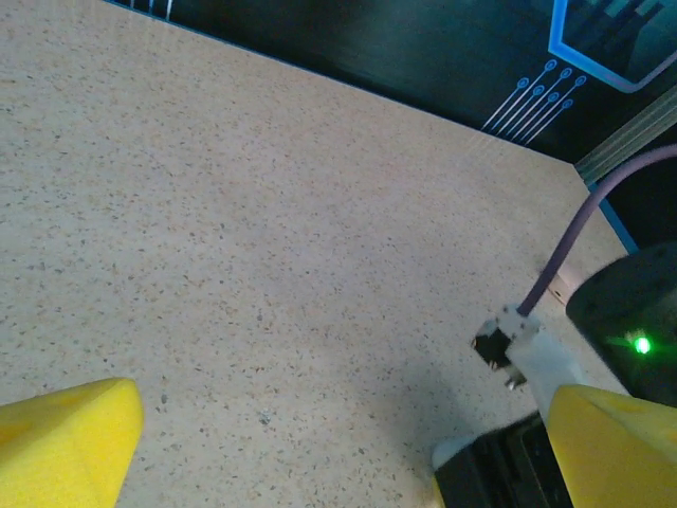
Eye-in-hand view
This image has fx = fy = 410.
Prompt: Estimate how far from the lens the spot at pixel 274,339 is. Round it. Reply in plain English.
Response: It's roughly 30 centimetres from the lens.

Prompt: From the camera, how far is the spot at pixel 633,84? Round it. Reply in plain English.
Response: 67 centimetres or so.

Prompt: depth check: the spot at pixel 461,156 vs the spot at pixel 492,410, which is farther
Reply in plain English.
Response: The farther one is the spot at pixel 461,156.

Prompt: Is the spot at pixel 449,61 more remote from the camera than the spot at pixel 431,360?
Response: yes

